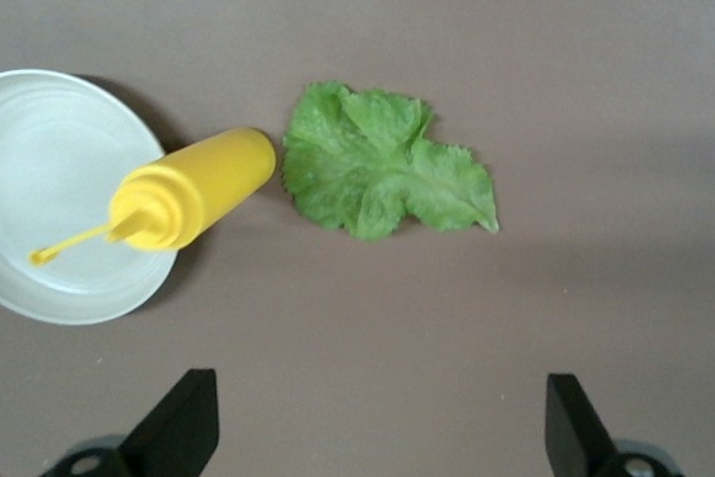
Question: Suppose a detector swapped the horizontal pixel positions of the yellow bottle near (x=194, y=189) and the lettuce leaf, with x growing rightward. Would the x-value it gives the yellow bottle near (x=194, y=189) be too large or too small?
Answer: Too large.

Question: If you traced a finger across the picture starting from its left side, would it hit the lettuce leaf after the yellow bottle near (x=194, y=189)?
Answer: Yes.

